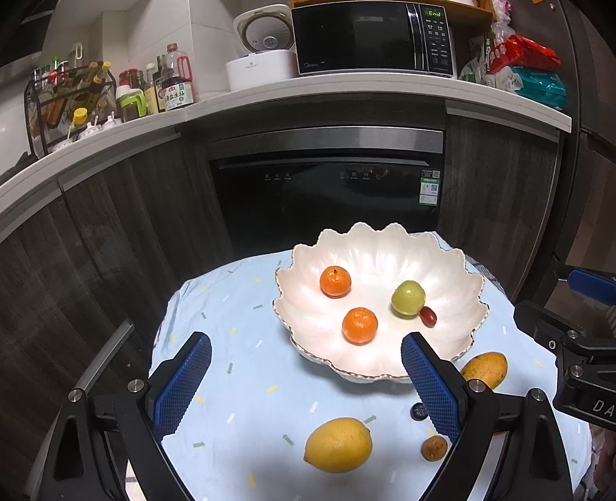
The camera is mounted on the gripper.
As for the black built-in appliance at 329,192 and the green apple at 408,297, the farther away is the black built-in appliance.
As for the white scalloped bowl at 450,269 and the spot at pixel 269,270, the farther away is the spot at pixel 269,270.
As for the red grape at 428,316 and the mango at 487,368, the farther away is the red grape.
